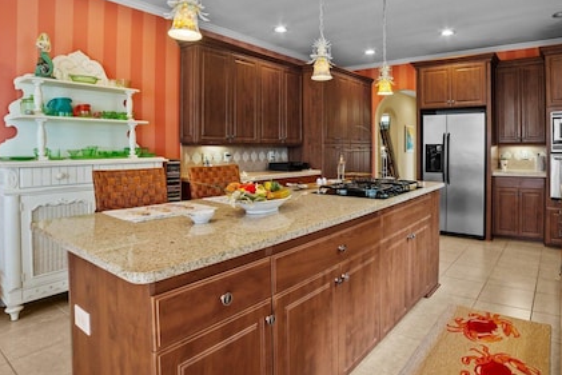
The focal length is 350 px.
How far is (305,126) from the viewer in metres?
5.45

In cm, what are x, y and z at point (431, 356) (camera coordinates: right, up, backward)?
(95, -104, -221)

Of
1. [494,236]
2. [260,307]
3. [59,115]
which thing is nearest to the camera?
[260,307]

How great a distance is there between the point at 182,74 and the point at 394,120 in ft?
20.3

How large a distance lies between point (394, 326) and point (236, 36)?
410 cm

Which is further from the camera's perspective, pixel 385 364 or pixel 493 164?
pixel 493 164

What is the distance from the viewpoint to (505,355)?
2.16m

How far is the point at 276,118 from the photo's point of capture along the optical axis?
5121 millimetres

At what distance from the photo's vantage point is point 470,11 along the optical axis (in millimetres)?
3612

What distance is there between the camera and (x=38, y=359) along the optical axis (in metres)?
2.53

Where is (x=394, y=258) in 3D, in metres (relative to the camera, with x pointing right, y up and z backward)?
(0.79, -0.48, -2.40)

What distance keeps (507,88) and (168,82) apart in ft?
14.9

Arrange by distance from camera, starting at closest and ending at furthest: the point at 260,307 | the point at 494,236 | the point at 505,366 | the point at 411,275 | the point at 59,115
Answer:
the point at 260,307 → the point at 505,366 → the point at 411,275 → the point at 59,115 → the point at 494,236

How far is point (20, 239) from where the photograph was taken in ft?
9.97

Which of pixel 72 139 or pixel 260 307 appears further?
pixel 72 139

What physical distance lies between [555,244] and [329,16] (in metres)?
4.06

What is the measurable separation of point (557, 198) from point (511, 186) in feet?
1.80

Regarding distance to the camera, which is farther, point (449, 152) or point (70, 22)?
point (449, 152)

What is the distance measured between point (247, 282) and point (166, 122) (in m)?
3.25

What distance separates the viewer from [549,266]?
11.7ft

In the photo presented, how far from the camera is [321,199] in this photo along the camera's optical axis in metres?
2.30

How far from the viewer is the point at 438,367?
2.11 metres

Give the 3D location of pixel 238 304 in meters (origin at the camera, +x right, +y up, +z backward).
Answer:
(-0.14, -0.41, -1.34)
